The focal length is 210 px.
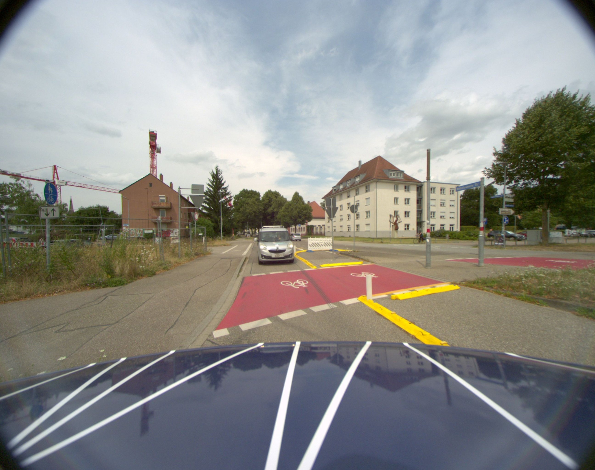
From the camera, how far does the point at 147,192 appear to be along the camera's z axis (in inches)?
1569

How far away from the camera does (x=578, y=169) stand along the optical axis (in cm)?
1471

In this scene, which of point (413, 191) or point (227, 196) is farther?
point (227, 196)

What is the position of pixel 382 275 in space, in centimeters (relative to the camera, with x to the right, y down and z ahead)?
(291, 132, 723)

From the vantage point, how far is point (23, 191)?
41321 mm

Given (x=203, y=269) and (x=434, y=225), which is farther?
(x=434, y=225)

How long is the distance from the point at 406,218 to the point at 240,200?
53.0m

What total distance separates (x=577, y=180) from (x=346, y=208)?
37.9 meters

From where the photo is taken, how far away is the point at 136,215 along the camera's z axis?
3939 centimetres

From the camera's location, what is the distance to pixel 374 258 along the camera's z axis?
10852 mm

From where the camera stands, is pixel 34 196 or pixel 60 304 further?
pixel 34 196

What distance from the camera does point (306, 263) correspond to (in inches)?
400

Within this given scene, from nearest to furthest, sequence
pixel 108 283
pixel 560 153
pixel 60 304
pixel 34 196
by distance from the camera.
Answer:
pixel 60 304, pixel 108 283, pixel 560 153, pixel 34 196

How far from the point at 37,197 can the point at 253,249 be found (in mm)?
56083

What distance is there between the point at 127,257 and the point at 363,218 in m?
43.2

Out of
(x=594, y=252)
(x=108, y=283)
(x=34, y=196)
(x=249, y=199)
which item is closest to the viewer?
(x=108, y=283)

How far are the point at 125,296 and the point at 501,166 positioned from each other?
26.3m

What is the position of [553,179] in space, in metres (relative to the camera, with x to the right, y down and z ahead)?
(19.74, -4.45, 16.21)

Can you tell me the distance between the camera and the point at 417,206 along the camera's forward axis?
146 ft

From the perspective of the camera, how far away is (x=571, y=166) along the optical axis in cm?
1458

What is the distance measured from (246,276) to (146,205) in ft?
139

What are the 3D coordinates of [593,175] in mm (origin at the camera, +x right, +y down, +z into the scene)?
(19999, -4192, 14200)

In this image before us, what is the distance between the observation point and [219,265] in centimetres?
1003
